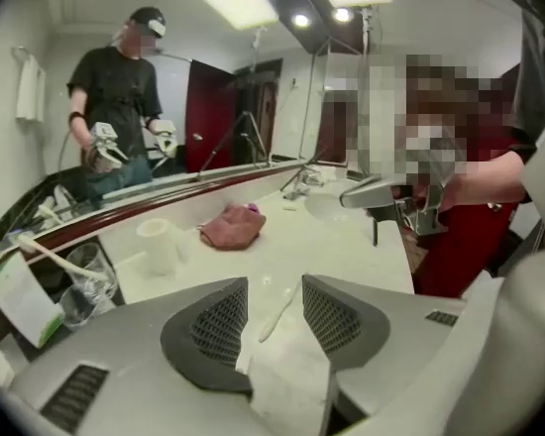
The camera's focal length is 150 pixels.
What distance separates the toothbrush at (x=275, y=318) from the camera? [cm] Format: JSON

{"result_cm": 23.6}

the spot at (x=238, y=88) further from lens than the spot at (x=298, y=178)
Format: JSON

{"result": true}

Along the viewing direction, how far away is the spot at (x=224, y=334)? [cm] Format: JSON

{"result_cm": 8.4}

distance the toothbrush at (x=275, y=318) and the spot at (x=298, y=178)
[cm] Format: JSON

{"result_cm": 64.6}

